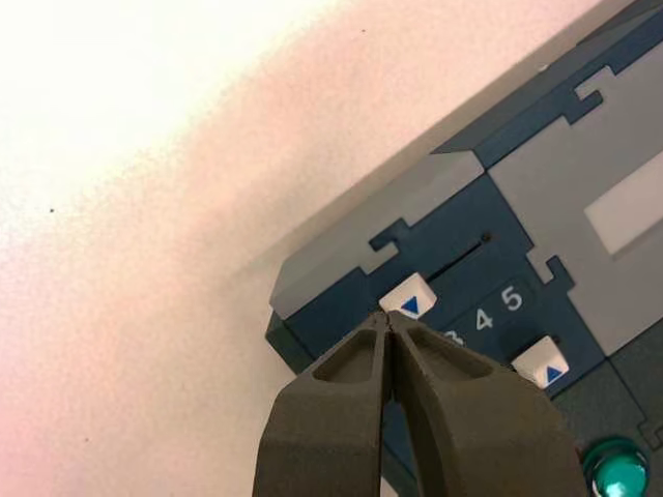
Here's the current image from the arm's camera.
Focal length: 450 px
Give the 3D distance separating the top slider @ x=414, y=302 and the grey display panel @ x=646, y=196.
4.2 inches.
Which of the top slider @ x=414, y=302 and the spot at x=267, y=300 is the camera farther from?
The spot at x=267, y=300.
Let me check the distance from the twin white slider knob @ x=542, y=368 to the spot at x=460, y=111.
5.9 inches.
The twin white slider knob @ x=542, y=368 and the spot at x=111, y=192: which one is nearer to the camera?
The twin white slider knob @ x=542, y=368.
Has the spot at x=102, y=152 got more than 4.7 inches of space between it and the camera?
Yes.
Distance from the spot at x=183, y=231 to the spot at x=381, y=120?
5.0 inches.
